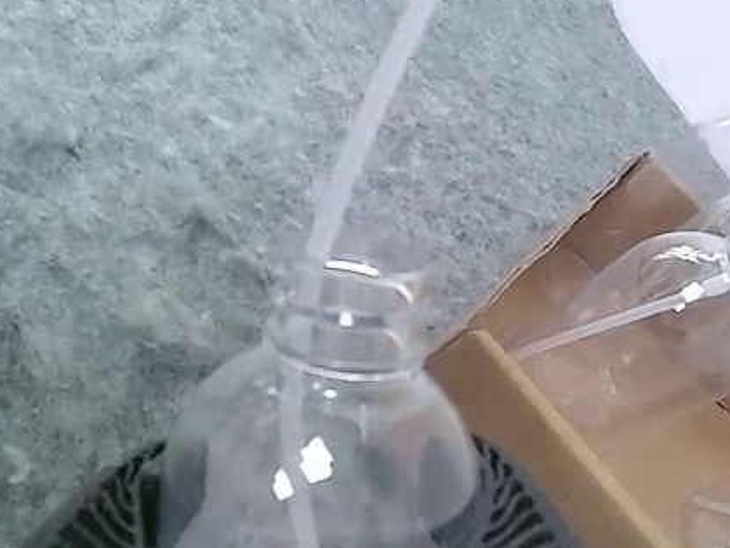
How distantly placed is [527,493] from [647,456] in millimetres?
181

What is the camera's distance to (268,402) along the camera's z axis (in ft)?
0.359

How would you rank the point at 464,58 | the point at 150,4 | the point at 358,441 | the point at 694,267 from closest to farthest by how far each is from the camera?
the point at 358,441, the point at 694,267, the point at 150,4, the point at 464,58

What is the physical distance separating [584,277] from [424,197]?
7.1 centimetres

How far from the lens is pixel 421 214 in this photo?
0.914 feet

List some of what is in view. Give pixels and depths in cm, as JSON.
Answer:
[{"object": "bottle", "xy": [315, 521], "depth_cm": 10.7}, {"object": "tube", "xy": [378, 103], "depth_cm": 29.6}]

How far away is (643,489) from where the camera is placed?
26.4 cm

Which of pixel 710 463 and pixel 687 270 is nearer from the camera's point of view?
pixel 687 270

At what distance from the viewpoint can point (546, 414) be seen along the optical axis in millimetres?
189

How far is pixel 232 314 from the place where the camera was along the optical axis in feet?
0.706

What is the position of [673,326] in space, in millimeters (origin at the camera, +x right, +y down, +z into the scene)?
(72, 12, 186)

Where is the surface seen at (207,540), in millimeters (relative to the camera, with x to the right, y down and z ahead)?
(-22, 37, 108)

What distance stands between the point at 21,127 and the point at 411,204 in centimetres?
12.9

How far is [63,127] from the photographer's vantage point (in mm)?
217

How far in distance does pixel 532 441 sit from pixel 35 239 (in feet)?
0.440

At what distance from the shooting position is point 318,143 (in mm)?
268

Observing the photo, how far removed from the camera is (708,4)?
17.34 inches

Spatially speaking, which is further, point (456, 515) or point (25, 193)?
point (25, 193)
